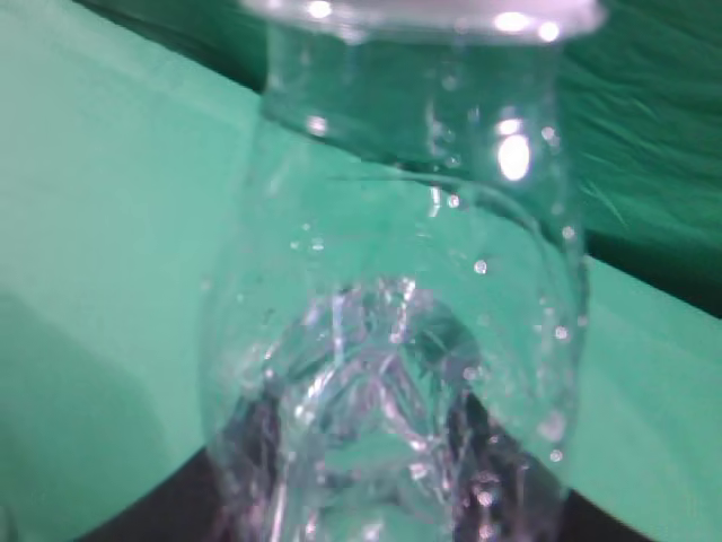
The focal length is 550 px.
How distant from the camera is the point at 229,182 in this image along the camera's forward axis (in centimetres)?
42.5

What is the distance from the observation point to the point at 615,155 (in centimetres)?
41.4

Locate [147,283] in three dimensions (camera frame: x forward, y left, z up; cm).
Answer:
(36.6, 14.2, -2.2)

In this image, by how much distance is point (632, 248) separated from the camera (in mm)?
451

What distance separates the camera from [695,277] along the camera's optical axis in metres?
0.45

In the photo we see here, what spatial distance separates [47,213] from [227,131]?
146 millimetres

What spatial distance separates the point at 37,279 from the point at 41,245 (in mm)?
26

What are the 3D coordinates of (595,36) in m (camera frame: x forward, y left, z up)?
(0.364, -0.151, 0.140)

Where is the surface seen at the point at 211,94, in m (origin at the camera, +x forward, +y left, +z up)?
(0.473, 0.129, 0.133)

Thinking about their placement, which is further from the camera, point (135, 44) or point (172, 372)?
point (135, 44)

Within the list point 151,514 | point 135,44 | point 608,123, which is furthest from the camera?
point 135,44

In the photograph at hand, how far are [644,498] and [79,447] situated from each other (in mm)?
338

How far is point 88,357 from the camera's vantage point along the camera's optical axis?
0.33 m

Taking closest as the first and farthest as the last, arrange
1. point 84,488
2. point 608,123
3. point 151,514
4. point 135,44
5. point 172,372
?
point 151,514
point 84,488
point 172,372
point 608,123
point 135,44

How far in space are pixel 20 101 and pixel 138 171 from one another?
0.11 m

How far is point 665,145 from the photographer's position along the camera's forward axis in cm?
39.4

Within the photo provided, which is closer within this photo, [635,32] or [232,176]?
[635,32]

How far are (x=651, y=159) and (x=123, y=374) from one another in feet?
1.26

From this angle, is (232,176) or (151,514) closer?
(151,514)

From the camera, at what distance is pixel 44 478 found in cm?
29.5

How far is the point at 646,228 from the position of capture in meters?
0.44

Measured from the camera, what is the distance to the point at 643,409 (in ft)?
1.26

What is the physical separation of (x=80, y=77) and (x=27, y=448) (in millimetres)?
296
